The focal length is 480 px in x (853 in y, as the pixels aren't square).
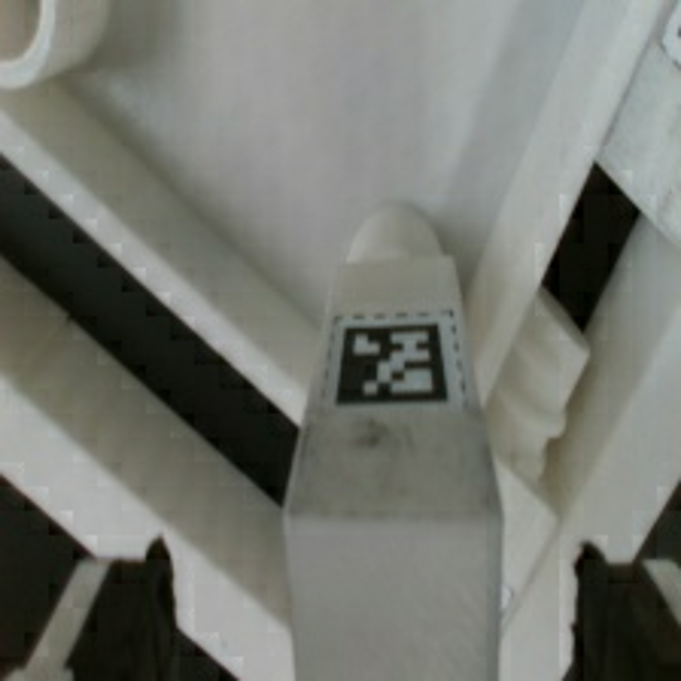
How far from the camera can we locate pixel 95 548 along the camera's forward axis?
15.3 cm

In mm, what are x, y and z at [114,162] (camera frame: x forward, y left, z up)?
(141, 68, 28)

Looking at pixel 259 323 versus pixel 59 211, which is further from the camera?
pixel 59 211

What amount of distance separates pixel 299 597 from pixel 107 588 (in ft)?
0.102

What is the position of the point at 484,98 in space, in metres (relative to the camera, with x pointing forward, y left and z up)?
(0.136, -0.039, 0.037)

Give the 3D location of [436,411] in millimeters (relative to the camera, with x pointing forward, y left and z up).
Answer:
(81, -15, -7)

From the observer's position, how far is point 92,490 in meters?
0.149

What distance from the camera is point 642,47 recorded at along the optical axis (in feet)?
0.345

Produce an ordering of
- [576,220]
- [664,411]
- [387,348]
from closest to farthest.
1. [387,348]
2. [664,411]
3. [576,220]

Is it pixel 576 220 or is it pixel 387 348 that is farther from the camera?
pixel 576 220

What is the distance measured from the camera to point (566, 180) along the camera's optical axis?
0.371 feet

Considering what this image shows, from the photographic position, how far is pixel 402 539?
0.066 meters

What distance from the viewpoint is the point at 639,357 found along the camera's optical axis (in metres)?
0.125

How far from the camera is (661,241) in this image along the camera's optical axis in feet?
0.427

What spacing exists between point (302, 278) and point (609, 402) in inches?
3.56

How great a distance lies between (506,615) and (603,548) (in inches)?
1.15

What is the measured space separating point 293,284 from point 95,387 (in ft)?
0.229

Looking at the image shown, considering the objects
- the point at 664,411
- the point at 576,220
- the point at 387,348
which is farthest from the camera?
the point at 576,220

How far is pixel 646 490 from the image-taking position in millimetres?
129

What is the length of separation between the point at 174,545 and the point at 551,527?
114 mm

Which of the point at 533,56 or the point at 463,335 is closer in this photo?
the point at 463,335

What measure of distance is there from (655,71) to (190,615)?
155mm

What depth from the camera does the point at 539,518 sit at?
0.137 m
